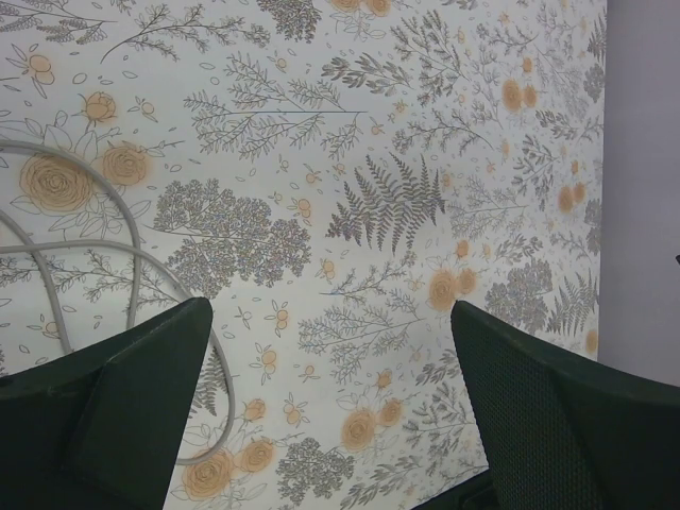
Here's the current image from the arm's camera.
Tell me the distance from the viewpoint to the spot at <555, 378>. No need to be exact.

approx. 8 centimetres

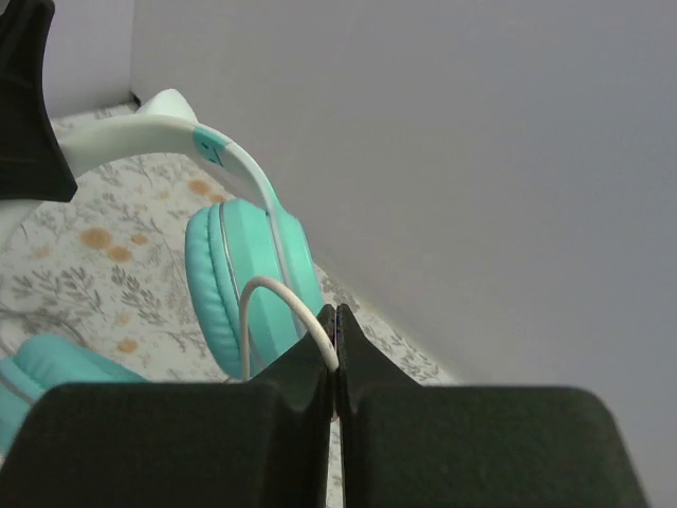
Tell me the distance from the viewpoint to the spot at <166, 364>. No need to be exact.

approx. 50 centimetres

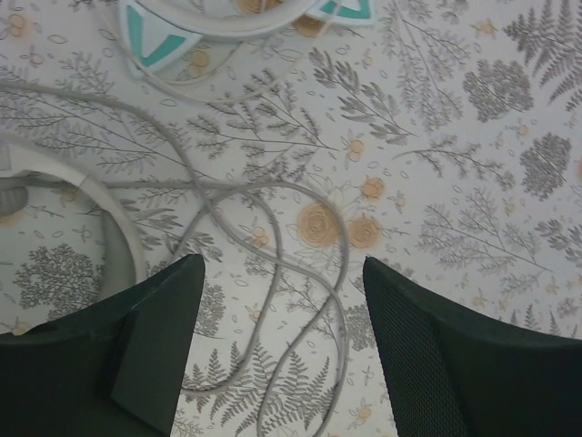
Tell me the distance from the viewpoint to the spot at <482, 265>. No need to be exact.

approx. 34 centimetres

